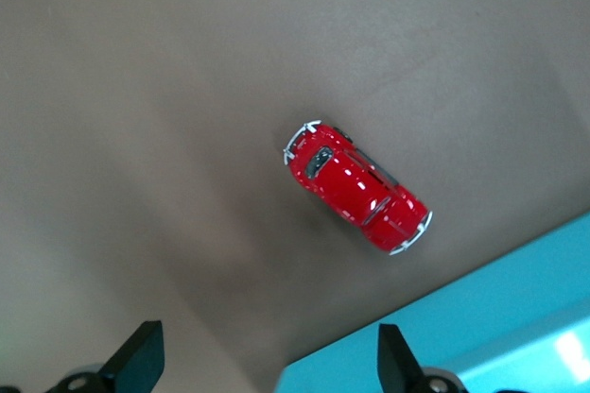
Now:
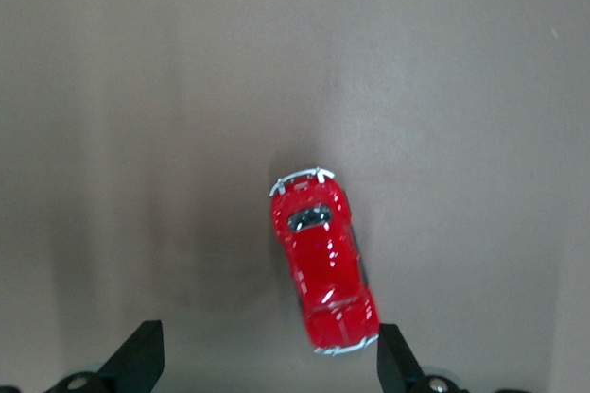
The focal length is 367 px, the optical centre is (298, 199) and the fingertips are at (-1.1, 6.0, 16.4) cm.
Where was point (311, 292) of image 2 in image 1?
[354, 214]
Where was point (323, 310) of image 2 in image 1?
[371, 221]
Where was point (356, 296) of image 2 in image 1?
[388, 196]
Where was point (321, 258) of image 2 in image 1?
[346, 185]
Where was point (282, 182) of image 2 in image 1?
[287, 150]
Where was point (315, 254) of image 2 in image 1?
[339, 185]
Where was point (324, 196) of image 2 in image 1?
[321, 140]
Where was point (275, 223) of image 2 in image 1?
[301, 182]
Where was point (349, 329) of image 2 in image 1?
[401, 224]
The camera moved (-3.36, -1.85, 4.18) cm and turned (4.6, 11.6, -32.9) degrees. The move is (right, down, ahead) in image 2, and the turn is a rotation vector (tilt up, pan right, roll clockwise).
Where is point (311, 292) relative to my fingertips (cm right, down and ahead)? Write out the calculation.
In image 1: (354, 214)
Lens distortion: small
Corrected for the turn = (354, 214) rotated by (-4.6, -11.6, 32.9) degrees = (258, 249)
Parallax in x = 258 − 311 = -53 px
Pixels from centre = 258 − 298 = -40 px
Depth = (focal length × move right − pixels from centre × move ahead) ÷ parallax = (367 × (-3.36) − (-40) × 4.18) ÷ (-53) = (-1233.12 − (-167.2)) ÷ (-53) = -1065.92 ÷ (-53) = 20.1 cm
Right of the camera = (x − centre x) × depth ÷ focal length = (311 − 298) × 20.1 ÷ 367 = 0.7 cm
Down from the camera = (y − centre y) × depth ÷ focal length = (292 − 199) × 20.1 ÷ 367 = 5.1 cm
From the fingertips = (right, down, depth) − fingertips = (0.7, 5.1, 20.1) − (-1.1, 6.0, 16.4) = (1.8, -0.9, 3.7) cm
Between the fingers? no
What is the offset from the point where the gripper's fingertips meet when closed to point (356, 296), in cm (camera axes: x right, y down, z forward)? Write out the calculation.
In image 1: (388, 196)
Lens distortion: small
Corrected for the turn = (388, 196) rotated by (-4.6, -11.6, 32.9) degrees = (296, 252)
Parallax in x = 296 − 356 = -60 px
Pixels from centre = 296 − 298 = -2 px
Depth = (focal length × move right − pixels from centre × move ahead) ÷ parallax = (367 × (-3.36) − (-2) × 4.18) ÷ (-60) = (-1233.12 − (-8.36)) ÷ (-60) = -1224.76 ÷ (-60) = 20.4 cm
Right of the camera = (x − centre x) × depth ÷ focal length = (356 − 298) × 20.4 ÷ 367 = 3.2 cm
Down from the camera = (y − centre y) × depth ÷ focal length = (296 − 199) × 20.4 ÷ 367 = 5.4 cm
From the fingertips = (right, down, depth) − fingertips = (3.2, 5.4, 20.4) − (-1.1, 6.0, 16.4) = (4.3, -0.6, 4.0) cm
Between the fingers? no
